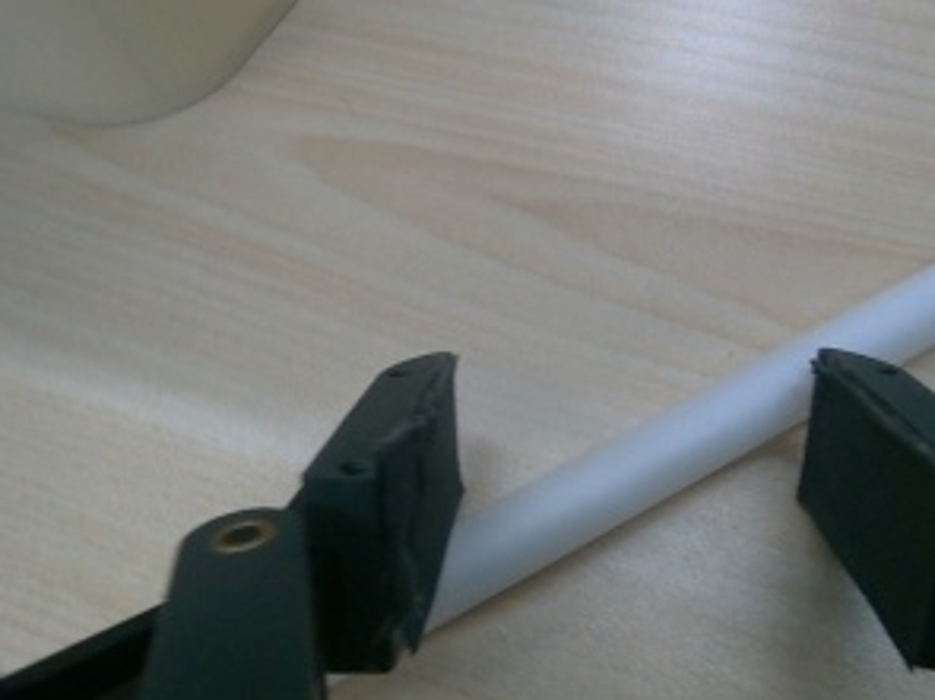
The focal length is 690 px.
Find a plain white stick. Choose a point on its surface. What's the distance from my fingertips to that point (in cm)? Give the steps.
Where the fingertips would meet: pixel (623, 391), depth ≈ 11.2 cm
Plain white stick: pixel (600, 489), depth ≈ 10.2 cm
Ahead = object depth - fingertip depth = 10.2 - 11.2 = -1.0 cm
Right of the fingertips ≈ -0.4 cm
Down from the fingertips ≈ 1.4 cm
Distance = √(ahead² + right² + down²) = √((-1.0)² + (-0.4)² + 1.4²) = 1.8 cm
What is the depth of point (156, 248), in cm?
13.4
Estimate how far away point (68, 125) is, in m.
0.151
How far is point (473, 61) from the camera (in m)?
0.157
